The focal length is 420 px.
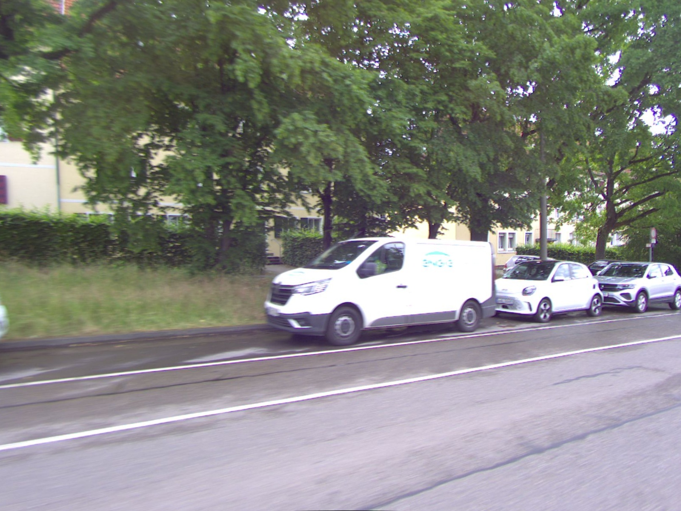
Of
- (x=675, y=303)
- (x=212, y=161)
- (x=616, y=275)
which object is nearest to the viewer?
(x=212, y=161)

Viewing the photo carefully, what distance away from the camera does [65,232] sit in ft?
52.1

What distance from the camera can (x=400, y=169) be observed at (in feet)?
38.8

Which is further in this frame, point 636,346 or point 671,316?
point 671,316

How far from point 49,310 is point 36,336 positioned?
34.3 inches

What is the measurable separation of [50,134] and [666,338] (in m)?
14.9

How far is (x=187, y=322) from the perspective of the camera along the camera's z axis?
28.1ft

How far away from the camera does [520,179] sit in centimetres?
1289

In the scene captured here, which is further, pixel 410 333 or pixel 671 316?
pixel 671 316

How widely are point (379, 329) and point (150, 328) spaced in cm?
447

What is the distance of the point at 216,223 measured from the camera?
13.4 metres

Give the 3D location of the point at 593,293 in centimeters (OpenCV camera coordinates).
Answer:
(724, 104, 1183)

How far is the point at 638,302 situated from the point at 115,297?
577 inches

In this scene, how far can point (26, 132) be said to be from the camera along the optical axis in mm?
12412

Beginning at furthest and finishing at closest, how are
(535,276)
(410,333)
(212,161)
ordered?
(535,276)
(212,161)
(410,333)

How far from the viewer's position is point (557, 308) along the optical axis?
11.1m

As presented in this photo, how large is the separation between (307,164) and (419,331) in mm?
4080

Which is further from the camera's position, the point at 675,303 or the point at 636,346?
the point at 675,303

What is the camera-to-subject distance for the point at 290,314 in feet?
23.5

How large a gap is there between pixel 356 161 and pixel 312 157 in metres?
1.25

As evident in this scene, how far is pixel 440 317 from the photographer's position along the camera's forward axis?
28.0ft

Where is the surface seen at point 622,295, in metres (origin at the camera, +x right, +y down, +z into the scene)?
(8.69, 1.19, 12.68)

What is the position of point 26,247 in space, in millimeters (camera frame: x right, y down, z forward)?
(-11321, -284, 15371)
